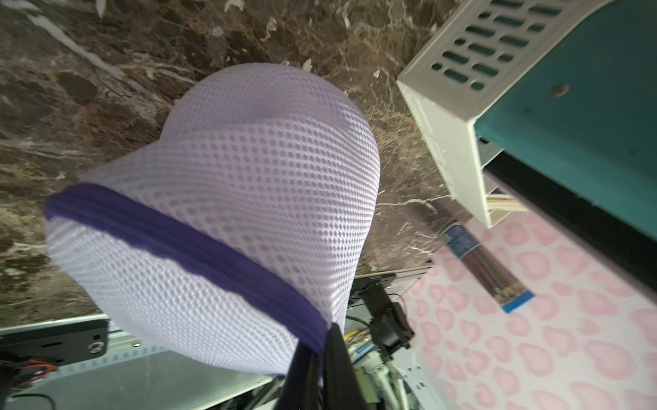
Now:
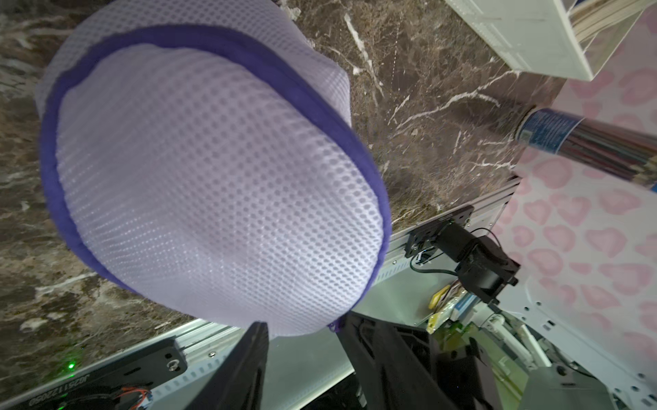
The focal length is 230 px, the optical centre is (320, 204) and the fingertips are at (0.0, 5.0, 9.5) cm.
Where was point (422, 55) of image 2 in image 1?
[402, 169]
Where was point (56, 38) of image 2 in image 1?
[175, 80]
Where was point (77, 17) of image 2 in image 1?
[198, 74]
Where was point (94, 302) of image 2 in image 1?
[59, 269]
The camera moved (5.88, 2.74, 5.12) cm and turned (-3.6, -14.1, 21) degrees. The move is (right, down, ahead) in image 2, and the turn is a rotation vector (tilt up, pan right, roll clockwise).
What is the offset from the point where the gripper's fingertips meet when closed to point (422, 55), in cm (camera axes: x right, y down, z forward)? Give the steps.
In image 1: (402, 169)
Lens distortion: small, but non-square pixels can throw off triangulation
Depth ≈ 24.3 cm
Right of the camera ≈ 10.7 cm
Down from the camera ≈ -14.8 cm
From the fingertips = (right, down, depth) − fingertips = (10.7, -14.8, 24.3) − (0.0, 5.0, 9.5) = (10.7, -19.8, 14.8) cm
If I closed now, would that point be between the fingertips? no
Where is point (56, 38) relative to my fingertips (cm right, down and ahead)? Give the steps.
In image 1: (175, 80)
Lens distortion: small
With the camera's turn undone = (175, 80) rotated by (3.6, 14.1, -21) degrees = (209, 124)
Parallax in x = 209 − 56 = 153 px
Pixels from centre = 209 − 320 = -111 px
Depth = (focal length × move right − pixels from centre × move ahead) ÷ parallax = (230 × 5.88 − (-111) × 5.12) ÷ 153 = (1352.4 − (-568.32)) ÷ 153 = 1920.72 ÷ 153 = 12.6 cm
Right of the camera ≈ -14.5 cm
Down from the camera ≈ -8.6 cm
From the fingertips = (right, down, depth) − fingertips = (-14.5, -8.6, 12.6) − (0.0, 5.0, 9.5) = (-14.5, -13.6, 3.1) cm
If I closed now, would that point be between the fingertips? no
